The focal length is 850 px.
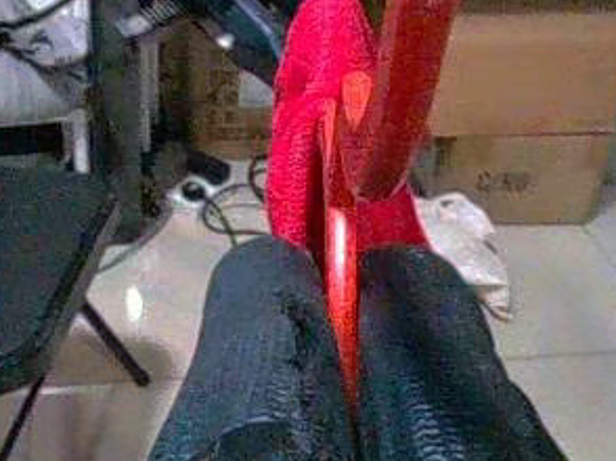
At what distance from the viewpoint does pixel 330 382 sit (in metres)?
0.07

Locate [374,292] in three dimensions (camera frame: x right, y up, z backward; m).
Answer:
(0.006, -0.006, -0.081)

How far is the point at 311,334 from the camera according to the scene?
7.0 centimetres

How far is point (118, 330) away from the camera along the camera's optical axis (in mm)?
1262

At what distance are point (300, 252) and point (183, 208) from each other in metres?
1.49

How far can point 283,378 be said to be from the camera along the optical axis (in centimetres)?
6.5

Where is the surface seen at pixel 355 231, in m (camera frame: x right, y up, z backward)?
(0.005, 0.000, -0.090)

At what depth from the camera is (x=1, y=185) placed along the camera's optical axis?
0.99 metres

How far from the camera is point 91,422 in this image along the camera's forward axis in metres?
1.10

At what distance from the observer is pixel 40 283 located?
876 millimetres

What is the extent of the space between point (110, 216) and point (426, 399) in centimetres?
93.9

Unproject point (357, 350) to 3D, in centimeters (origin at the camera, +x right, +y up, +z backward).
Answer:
(0.4, -1.1, -7.6)

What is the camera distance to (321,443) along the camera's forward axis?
0.202 ft

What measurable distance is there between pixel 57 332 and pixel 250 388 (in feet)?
2.74

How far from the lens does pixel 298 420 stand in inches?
2.44
